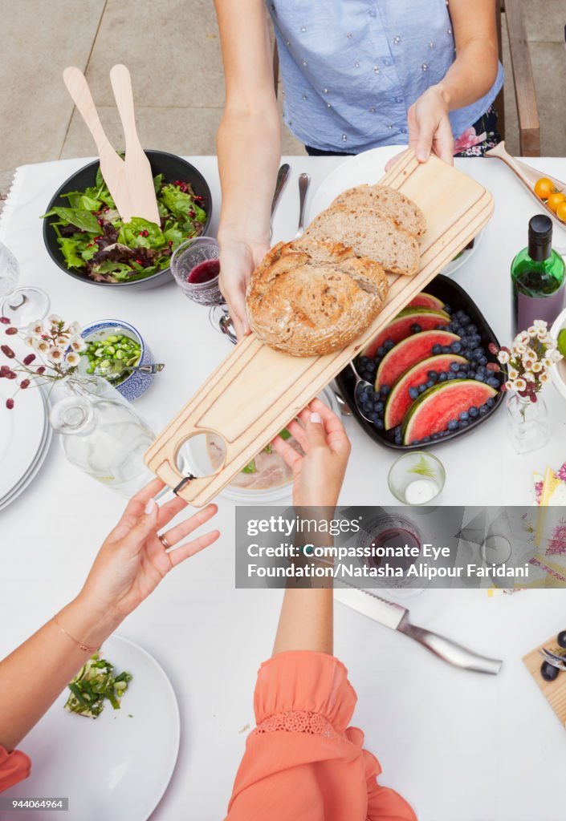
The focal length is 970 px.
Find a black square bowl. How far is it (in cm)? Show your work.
Position in the image: (487, 337)
Edge pixels: (376, 442), (474, 302)
Apparent span = sqrt((474 - 376)**2 + (442 - 302)**2) = 171 px
Real span ~ 23.6 cm
Depth = focal length * real span / apparent span = 970 * 23.6 / 171 = 133.9 cm
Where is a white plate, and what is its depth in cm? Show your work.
Position in the image: (369, 175)
Edge pixels: (335, 168), (473, 250)
Apparent span = sqrt((473 - 335)**2 + (250 - 168)**2) = 161 px
Real span ~ 24.9 cm
Depth = focal length * real span / apparent span = 970 * 24.9 / 161 = 150.0 cm
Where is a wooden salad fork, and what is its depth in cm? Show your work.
Position in the image: (133, 150)
Edge pixels: (119, 63), (148, 220)
Apparent span = sqrt((148 - 119)**2 + (220 - 63)**2) = 160 px
Real span ~ 25.5 cm
Depth = focal length * real span / apparent span = 970 * 25.5 / 160 = 154.6 cm
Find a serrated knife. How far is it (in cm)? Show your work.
Position in the image: (413, 631)
Edge pixels: (335, 588), (497, 673)
Apparent span = sqrt((497 - 335)**2 + (673 - 588)**2) = 183 px
Real span ~ 23.6 cm
Depth = focal length * real span / apparent span = 970 * 23.6 / 183 = 125.1 cm
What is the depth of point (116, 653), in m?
1.288
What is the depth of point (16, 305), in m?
1.574
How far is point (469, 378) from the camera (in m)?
1.323
